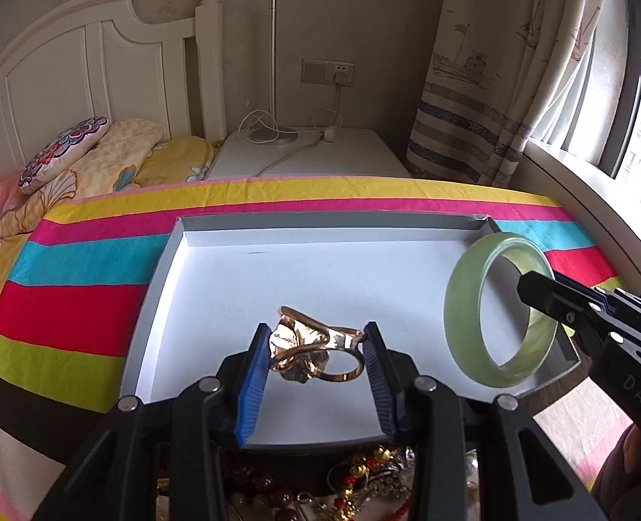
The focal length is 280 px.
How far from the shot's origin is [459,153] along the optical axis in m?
0.656

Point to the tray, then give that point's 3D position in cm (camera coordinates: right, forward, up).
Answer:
(173, 254), at (-11.3, 19.6, 0.5)

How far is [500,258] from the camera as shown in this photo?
0.740ft

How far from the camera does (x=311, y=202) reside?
0.295 m

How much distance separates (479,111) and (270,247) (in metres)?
0.684

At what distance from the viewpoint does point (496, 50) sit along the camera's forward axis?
455 millimetres

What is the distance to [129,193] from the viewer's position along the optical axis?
0.975 ft

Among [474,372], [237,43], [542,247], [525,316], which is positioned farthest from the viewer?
[237,43]

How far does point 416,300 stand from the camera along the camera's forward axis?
204 mm

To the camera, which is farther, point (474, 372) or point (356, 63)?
point (356, 63)

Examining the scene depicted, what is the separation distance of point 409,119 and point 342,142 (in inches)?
13.22

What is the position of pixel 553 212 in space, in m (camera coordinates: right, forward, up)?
(0.389, 0.348, 0.080)

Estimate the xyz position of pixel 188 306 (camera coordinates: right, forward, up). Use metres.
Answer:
(-0.093, 0.182, -0.032)

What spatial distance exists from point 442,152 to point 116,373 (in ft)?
2.582

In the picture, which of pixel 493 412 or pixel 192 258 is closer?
pixel 493 412

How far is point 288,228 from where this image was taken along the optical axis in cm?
23.4

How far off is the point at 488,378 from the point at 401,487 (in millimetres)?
71

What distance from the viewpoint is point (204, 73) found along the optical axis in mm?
693
